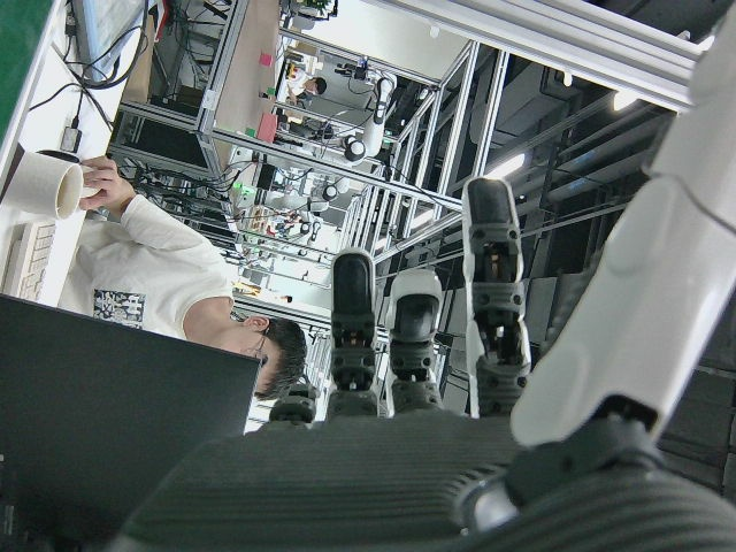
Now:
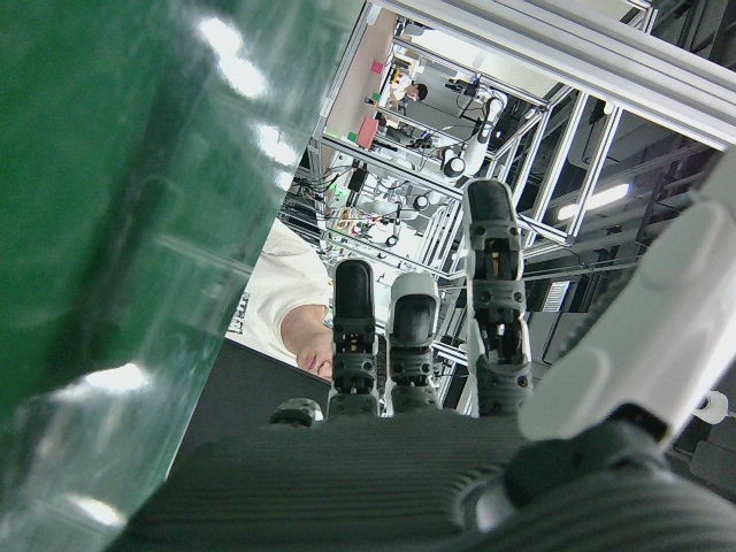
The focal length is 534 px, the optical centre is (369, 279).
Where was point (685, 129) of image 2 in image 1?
[507, 48]
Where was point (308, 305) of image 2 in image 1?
[209, 298]
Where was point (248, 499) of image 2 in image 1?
on the gripper
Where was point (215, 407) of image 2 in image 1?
[80, 392]
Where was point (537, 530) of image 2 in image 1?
on the gripper
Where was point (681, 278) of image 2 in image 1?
moved
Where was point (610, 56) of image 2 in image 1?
out of view
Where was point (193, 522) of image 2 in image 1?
on the gripper
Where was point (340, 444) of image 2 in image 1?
on the gripper
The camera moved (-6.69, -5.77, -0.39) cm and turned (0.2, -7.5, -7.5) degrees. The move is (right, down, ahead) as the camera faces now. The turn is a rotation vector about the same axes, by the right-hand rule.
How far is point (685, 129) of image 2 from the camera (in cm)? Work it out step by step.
Same point in image 1: (507, 48)
Lens distortion: small
Corrected for the turn = (507, 48) rotated by (-0.2, 7.5, 7.5) degrees = (615, 65)
Disparity in x = 615 - 685 = -70 px
Pixels from centre = 615 - 369 = 246 px
Depth = (focal length * move right - pixels from centre * move ahead) / disparity = (534 * (-6.69) - 246 * (-0.39)) / (-70) = (-3572.46 - (-95.94)) / (-70) = -3476.52 / (-70) = 49.7 cm
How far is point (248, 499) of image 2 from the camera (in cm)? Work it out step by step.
Same point in image 1: it moves with the camera, so can't triangulate
Depth: about 9.0 cm
